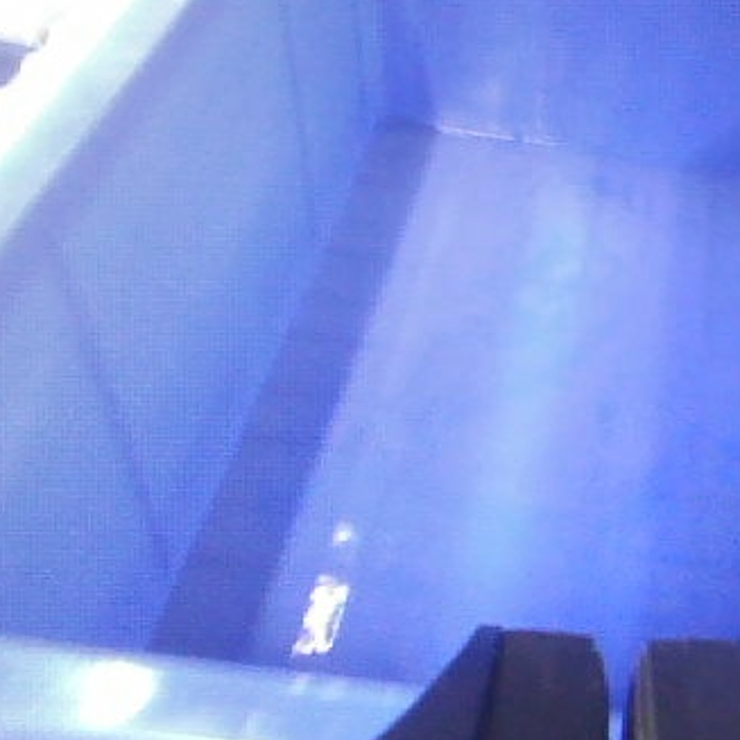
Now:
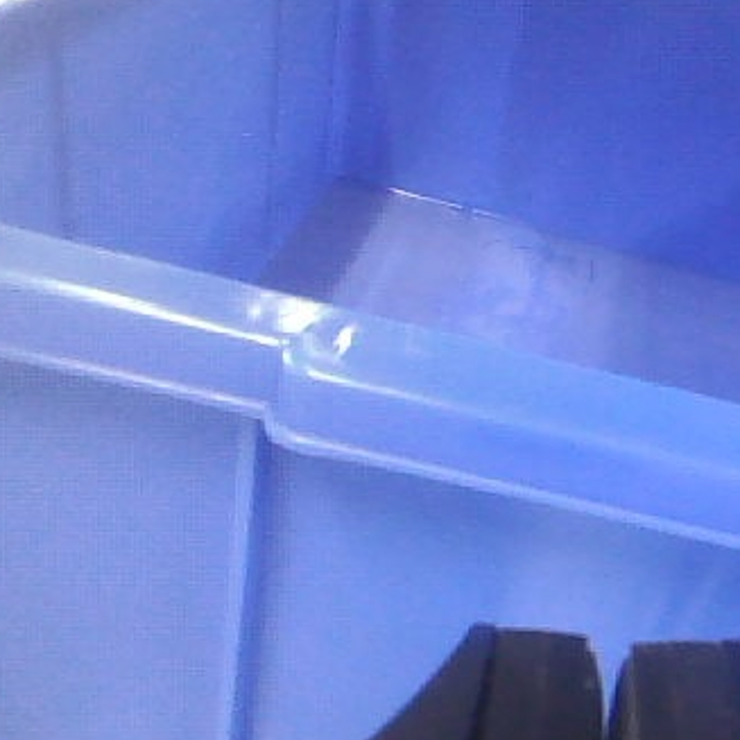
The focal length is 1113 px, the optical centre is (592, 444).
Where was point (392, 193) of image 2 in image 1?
[440, 132]
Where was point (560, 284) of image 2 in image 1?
[615, 224]
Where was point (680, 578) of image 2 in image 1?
out of view
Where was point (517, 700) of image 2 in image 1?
on the gripper
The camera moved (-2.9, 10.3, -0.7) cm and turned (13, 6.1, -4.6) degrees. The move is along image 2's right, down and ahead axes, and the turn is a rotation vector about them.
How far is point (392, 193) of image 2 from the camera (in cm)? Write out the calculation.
Same point in image 1: (440, 132)
Lens distortion: small
Corrected for the turn = (440, 132) rotated by (-13, -6.1, 4.6) degrees = (340, 373)
Parallax in y = 373 - 193 = 180 px
Pixels from centre = 373 - 444 = -71 px
Depth = (focal length · move down - pixels from centre · move ahead) / parallax = (1113 · 10.3 - (-71) · (-0.7)) / 180 = (11463.9 - 49.7) / 180 = 11414.2 / 180 = 63.4 cm
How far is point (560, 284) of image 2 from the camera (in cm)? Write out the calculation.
Same point in image 1: (615, 224)
Lens distortion: small
Corrected for the turn = (615, 224) rotated by (-13, -6.1, 4.6) degrees = (504, 477)
Parallax in y = 477 - 284 = 193 px
Pixels from centre = 477 - 444 = 33 px
Depth = (focal length · move down - pixels from centre · move ahead) / parallax = (1113 · 10.3 - 33 · (-0.7)) / 193 = (11463.9 - (-23.1)) / 193 = 11487 / 193 = 59.5 cm
